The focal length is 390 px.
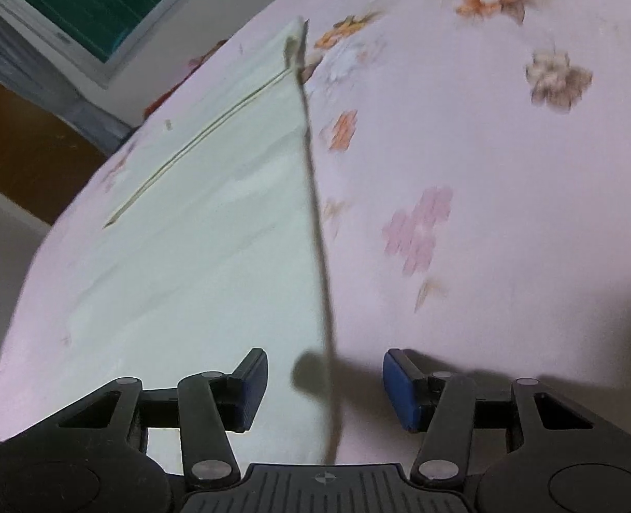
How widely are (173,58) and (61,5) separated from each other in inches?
31.63

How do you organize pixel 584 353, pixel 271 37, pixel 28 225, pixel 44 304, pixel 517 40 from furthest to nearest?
pixel 28 225, pixel 44 304, pixel 271 37, pixel 517 40, pixel 584 353

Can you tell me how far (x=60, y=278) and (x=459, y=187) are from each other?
2.399 feet

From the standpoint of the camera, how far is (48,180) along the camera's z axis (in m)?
2.134

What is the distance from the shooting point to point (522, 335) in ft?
0.420

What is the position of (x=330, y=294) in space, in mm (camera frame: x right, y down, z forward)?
(8, 20, 200)

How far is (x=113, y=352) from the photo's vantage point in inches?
13.74

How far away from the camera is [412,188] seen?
0.649 feet

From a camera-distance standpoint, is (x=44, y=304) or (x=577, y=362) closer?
(x=577, y=362)

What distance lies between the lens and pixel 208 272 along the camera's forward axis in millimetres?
288

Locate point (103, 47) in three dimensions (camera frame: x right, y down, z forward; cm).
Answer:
(-122.4, -120.4, 173.5)

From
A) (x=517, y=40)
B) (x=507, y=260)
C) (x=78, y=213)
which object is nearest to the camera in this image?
(x=507, y=260)

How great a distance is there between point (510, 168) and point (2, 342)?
2652 millimetres

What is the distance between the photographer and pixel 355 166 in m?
0.237

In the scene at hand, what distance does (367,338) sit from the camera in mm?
173

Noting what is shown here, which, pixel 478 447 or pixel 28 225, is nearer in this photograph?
pixel 478 447

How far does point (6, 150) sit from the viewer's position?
187.8 cm

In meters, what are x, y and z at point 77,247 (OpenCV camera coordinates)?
(-0.454, -0.020, 0.635)

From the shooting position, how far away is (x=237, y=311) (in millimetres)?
244

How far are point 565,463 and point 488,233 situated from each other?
12.2 centimetres

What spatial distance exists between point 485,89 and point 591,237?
115 millimetres

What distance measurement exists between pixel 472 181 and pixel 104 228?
0.569 metres

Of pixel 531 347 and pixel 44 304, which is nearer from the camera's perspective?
pixel 531 347
